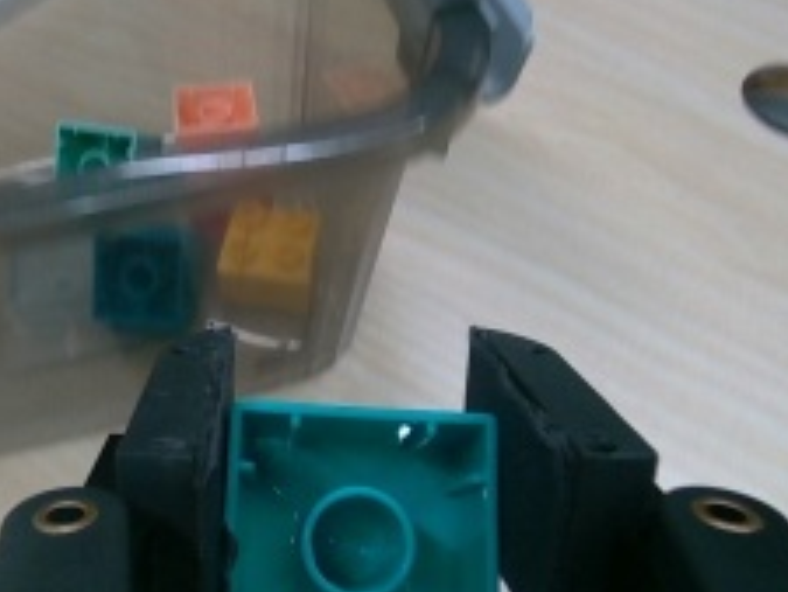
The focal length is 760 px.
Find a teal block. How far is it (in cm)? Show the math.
Pixel: (362, 502)
Endpoints: (239, 542), (494, 557)
Apparent size = sqrt((494 - 239)**2 + (557 - 542)**2) = 255 px
Actual size ~ 2.8 cm
Distance = focal length * actual size / apparent size = 760 * 2.8 / 255 = 8.3 cm
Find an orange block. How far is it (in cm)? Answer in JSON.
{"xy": [267, 250], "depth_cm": 18.4}
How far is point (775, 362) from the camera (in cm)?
26.6
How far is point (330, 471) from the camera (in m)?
0.089
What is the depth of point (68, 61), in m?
0.353
